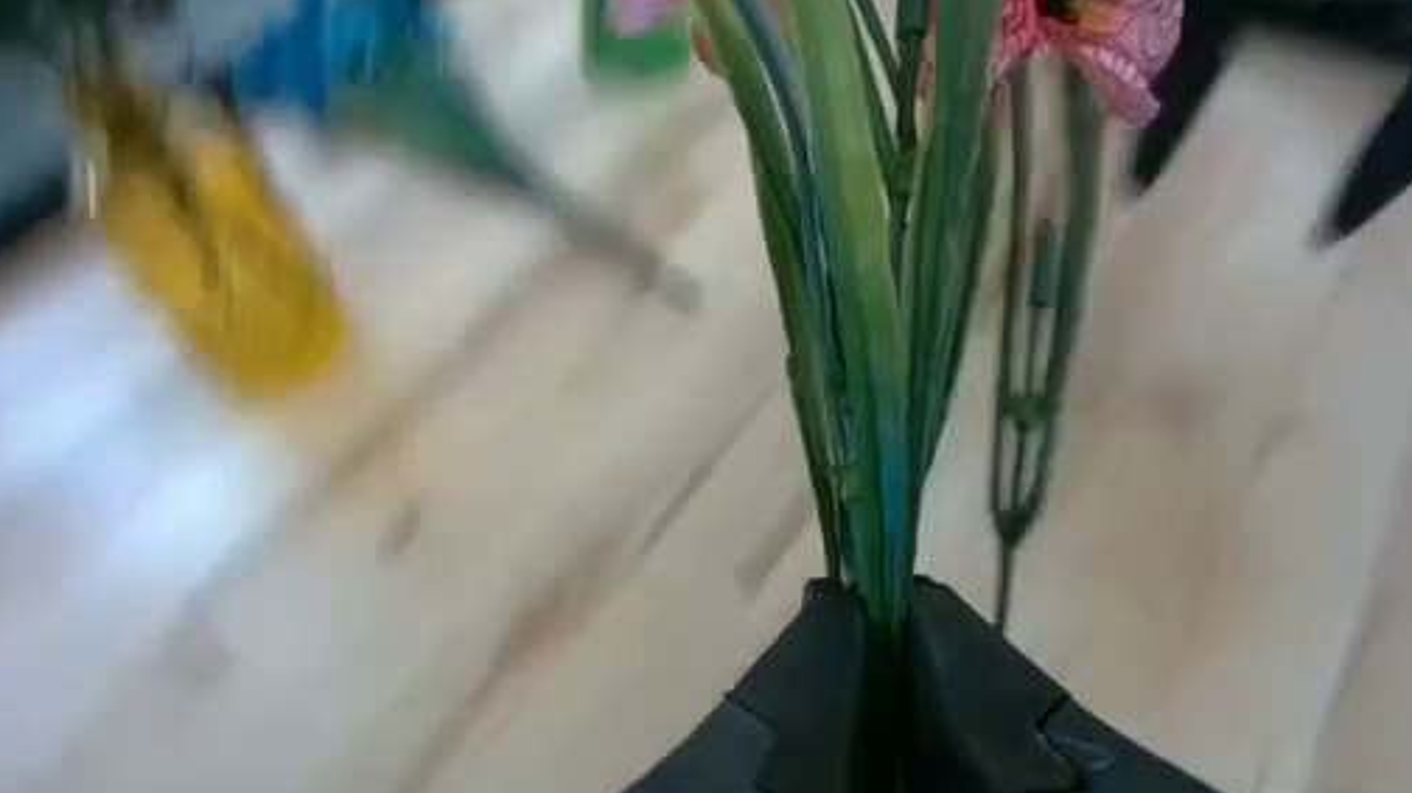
1. If the green vase @ <645, 57> started tipping sideways toward the yellow vase @ <177, 191>, which side of the green vase @ <645, 57>, right or left as the camera sees it, would need a brace? Format: JSON
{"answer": "left"}
2. If I drag the yellow vase @ <177, 191> straight away from the green vase @ <645, 57>, which way does it move in the image, right or left? Format: JSON
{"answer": "left"}
